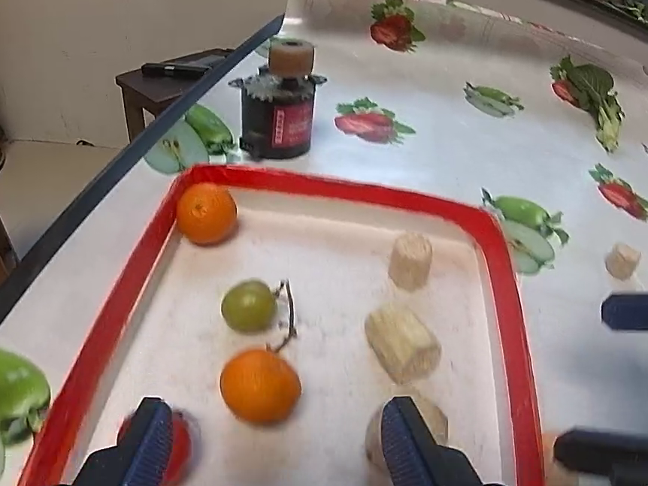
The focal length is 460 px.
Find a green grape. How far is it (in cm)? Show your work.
Pixel: (249, 305)
Endpoints: (221, 306), (279, 306)
Apparent span = 279 - 221 = 58 px
True span ~ 2.9 cm
Distance from the camera = focal length * true span / apparent span = 460 * 2.9 / 58 = 23.0 cm
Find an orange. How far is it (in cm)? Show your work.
Pixel: (207, 213)
Endpoints: (207, 182), (207, 246)
Apparent span = 246 - 182 = 64 px
True span ~ 4.0 cm
Distance from the camera = focal length * true span / apparent span = 460 * 4.0 / 64 = 28.8 cm
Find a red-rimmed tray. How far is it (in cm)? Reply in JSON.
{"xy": [501, 284], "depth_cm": 24.8}
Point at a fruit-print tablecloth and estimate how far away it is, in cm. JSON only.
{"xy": [450, 149], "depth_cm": 38.7}
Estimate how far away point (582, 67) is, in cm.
50.7
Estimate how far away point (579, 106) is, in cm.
50.8
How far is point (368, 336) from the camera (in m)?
0.231
